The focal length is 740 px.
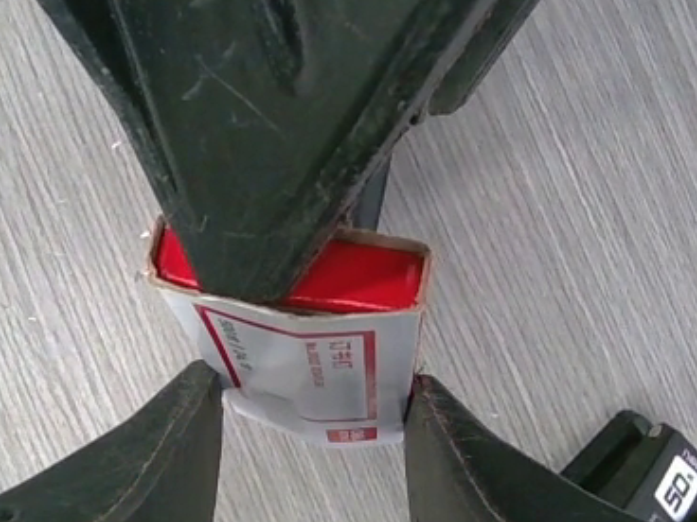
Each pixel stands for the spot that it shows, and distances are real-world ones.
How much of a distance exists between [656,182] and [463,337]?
0.323 ft

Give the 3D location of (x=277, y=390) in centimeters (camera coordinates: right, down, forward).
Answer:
(-1.3, 2.4, 13.6)

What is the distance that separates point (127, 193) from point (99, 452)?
0.611ft

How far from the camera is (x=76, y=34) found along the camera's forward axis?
0.08m

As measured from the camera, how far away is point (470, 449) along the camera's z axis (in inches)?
3.91

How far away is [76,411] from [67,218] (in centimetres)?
6.9

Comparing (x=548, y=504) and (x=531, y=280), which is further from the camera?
(x=531, y=280)

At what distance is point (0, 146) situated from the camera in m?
0.27

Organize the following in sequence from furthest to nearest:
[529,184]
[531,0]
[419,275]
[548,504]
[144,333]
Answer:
[529,184] → [144,333] → [531,0] → [419,275] → [548,504]

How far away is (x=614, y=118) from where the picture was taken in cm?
29.4

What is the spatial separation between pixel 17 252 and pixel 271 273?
200 millimetres

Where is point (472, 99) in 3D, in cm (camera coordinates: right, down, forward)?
(4.7, -6.1, 28.8)

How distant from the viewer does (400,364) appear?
118 mm

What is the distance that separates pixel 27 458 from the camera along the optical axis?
25.5 cm

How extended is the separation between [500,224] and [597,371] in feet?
0.22

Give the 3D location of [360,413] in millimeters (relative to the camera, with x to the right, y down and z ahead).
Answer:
(2, 30, 143)

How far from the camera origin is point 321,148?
0.259ft

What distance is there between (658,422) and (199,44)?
0.26 m

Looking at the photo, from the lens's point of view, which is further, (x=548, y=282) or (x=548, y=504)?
(x=548, y=282)

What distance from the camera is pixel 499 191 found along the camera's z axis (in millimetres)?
285

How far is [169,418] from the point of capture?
111mm

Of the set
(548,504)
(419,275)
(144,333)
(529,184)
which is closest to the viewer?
(548,504)

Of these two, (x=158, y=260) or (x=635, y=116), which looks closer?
(x=158, y=260)
